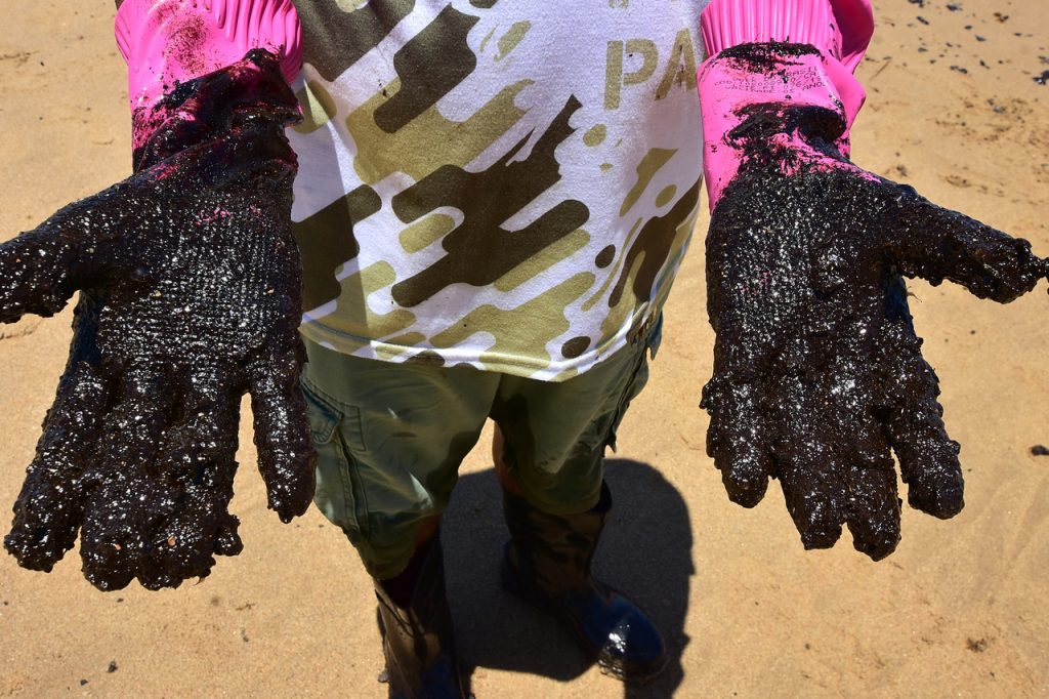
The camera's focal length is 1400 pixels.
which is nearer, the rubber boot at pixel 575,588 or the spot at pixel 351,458 The spot at pixel 351,458, I think.
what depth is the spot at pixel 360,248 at It's about 1.27 m away.
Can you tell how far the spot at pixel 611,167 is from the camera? It's 1.25 m away.
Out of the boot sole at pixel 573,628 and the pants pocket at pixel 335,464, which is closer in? That would be the pants pocket.
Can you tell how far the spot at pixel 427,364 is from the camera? About 1.34 m.
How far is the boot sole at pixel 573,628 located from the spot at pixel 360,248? Straight line: 0.70 m.
